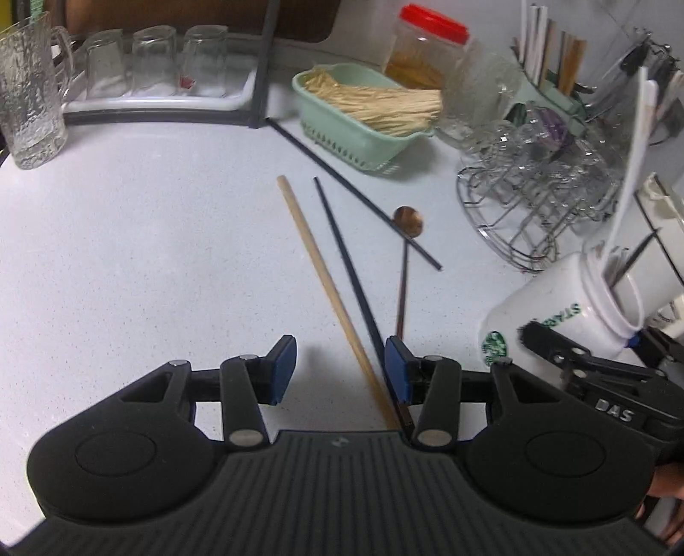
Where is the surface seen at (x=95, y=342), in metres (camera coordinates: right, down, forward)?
(-0.159, 0.048, 0.159)

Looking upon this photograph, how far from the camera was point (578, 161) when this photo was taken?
29.9 cm

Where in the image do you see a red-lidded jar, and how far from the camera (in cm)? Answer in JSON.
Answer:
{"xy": [427, 46], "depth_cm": 30.0}

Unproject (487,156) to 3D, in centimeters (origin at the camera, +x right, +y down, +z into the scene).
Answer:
(16.1, -12.4, 31.1)

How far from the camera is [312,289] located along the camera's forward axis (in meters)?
0.230

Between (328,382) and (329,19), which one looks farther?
(329,19)

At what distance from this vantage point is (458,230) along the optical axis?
31.6 centimetres

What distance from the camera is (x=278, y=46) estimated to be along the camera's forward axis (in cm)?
37.4

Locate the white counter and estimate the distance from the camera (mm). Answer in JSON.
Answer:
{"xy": [128, 256], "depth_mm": 198}

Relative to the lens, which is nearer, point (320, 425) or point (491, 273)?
point (320, 425)

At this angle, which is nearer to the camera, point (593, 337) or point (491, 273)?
point (593, 337)

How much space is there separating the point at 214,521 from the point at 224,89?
0.406 meters

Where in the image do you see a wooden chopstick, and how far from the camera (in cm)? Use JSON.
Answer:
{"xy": [322, 273], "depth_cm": 23.7}

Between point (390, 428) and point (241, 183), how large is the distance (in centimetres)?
22.9

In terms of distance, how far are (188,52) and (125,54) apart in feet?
0.300

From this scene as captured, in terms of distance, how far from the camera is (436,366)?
0.320ft

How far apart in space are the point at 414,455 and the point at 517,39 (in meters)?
0.546

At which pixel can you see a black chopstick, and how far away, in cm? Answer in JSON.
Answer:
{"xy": [342, 256], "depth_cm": 25.3}

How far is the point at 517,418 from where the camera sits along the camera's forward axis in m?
0.061

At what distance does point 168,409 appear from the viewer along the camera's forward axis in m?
0.064

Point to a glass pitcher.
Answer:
(30, 94)

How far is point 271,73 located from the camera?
394 millimetres

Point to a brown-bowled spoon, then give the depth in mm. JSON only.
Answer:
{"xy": [408, 220], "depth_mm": 284}
